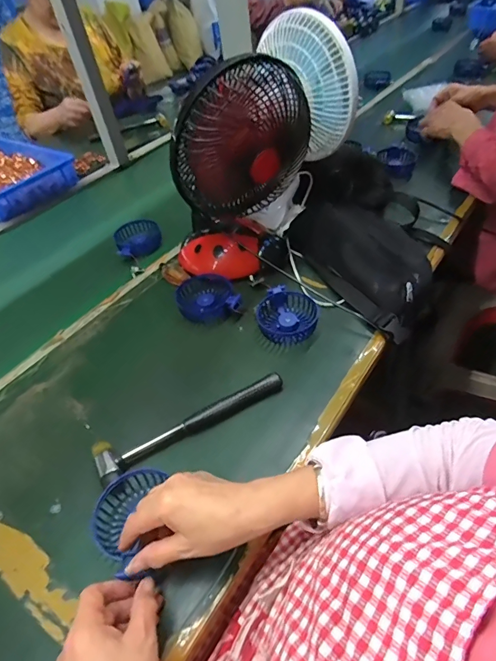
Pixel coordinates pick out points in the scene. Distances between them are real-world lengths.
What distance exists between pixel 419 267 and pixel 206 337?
0.336 meters

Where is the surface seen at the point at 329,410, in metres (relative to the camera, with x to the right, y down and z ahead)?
(0.102, 0.100, 0.498)

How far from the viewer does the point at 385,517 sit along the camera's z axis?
278 millimetres

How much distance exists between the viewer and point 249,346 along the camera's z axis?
0.598 meters

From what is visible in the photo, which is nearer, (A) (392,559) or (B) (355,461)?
(A) (392,559)

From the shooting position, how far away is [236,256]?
68.0cm

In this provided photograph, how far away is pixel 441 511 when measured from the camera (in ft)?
0.839

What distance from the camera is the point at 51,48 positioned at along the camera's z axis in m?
1.273

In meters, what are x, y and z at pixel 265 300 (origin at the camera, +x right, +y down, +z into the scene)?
(0.028, -0.045, 0.610)

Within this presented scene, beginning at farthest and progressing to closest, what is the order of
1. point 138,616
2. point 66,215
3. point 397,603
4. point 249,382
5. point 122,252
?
point 66,215 → point 122,252 → point 249,382 → point 138,616 → point 397,603

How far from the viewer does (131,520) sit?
1.196ft

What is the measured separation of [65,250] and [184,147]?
0.755m

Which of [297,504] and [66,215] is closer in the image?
[297,504]

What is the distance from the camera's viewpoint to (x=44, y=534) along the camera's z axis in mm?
436

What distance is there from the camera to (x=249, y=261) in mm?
677

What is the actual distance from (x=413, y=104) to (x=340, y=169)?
491 millimetres

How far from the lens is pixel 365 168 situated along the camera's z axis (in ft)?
2.471

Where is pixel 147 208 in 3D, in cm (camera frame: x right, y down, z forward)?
(-29.2, -35.6, 120.5)

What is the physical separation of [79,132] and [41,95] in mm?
238

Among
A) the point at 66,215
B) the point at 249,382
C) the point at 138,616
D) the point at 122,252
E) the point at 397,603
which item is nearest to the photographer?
the point at 397,603

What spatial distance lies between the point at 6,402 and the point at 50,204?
2.021 ft

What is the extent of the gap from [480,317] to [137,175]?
98.4 centimetres

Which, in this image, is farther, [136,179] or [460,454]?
[136,179]
